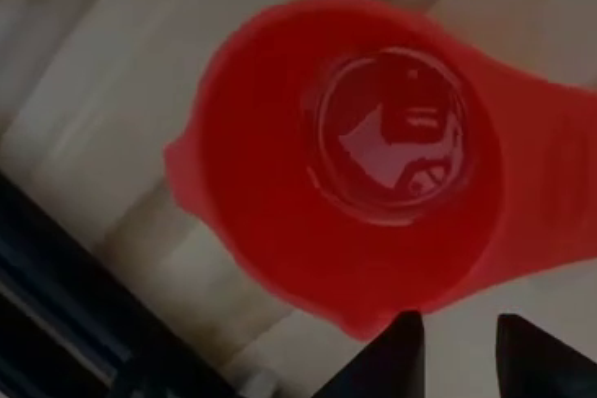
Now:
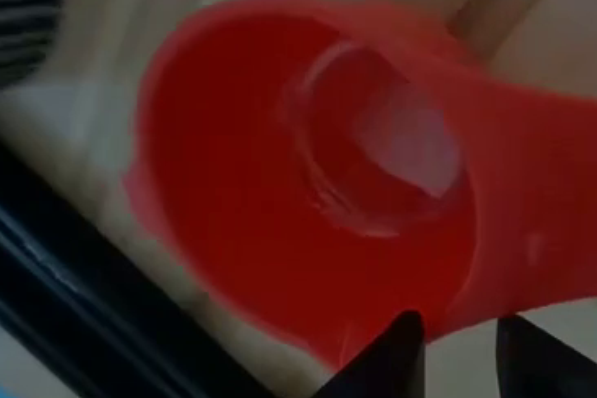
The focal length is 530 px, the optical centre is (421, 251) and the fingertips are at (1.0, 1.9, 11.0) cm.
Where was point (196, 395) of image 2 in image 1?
[113, 347]
